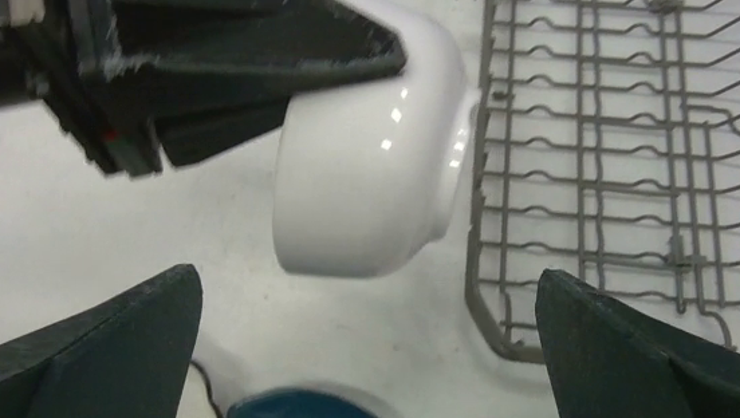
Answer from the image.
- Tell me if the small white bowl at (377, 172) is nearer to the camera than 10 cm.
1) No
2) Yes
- 1)
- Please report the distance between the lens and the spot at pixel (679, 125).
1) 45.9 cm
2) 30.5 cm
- 1)
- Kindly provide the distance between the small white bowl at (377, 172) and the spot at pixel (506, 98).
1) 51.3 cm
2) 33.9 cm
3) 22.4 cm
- 2)
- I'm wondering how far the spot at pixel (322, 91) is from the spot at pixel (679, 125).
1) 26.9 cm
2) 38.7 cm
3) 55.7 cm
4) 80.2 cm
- 2)
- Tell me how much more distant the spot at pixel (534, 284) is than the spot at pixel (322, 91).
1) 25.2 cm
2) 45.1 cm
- 1)
